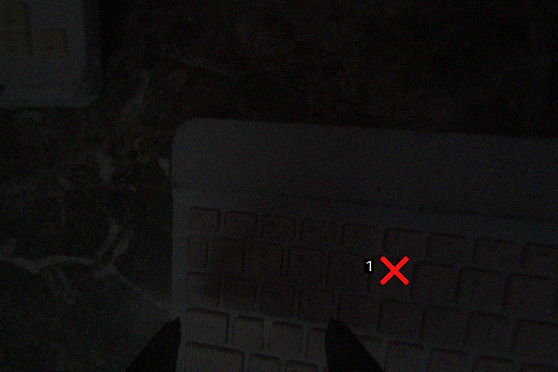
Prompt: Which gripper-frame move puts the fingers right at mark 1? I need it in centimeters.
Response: 6.0 right; 1.5 up; 1.6 forward

